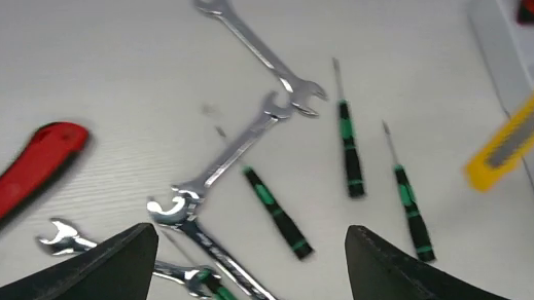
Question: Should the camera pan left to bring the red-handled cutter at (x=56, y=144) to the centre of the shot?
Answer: Yes.

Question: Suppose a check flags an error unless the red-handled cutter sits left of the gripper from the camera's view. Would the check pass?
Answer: Yes.

